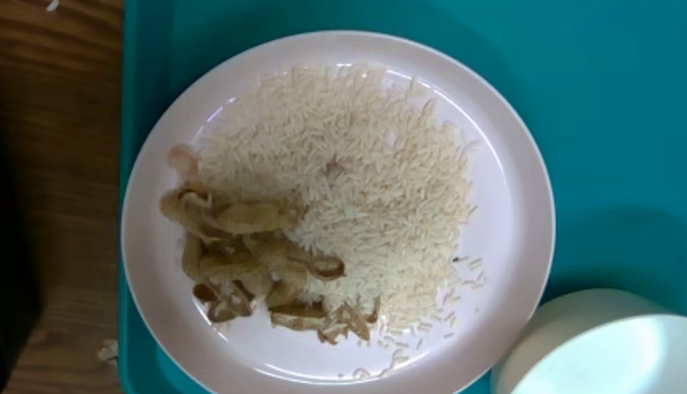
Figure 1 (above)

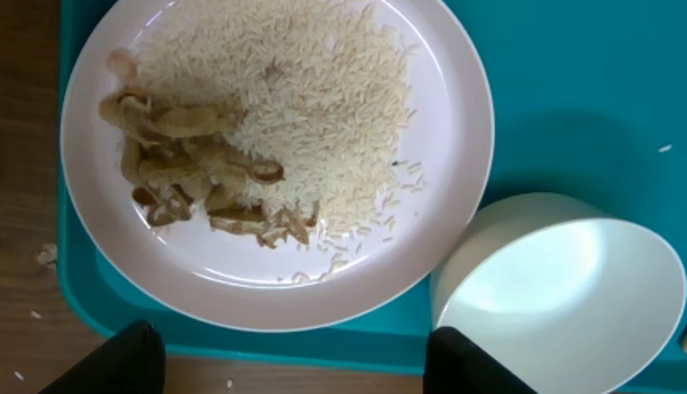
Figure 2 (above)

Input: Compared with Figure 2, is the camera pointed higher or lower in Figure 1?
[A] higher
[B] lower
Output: A
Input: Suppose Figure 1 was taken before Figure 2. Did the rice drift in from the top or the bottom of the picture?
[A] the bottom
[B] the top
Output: A
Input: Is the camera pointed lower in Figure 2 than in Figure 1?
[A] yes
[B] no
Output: A
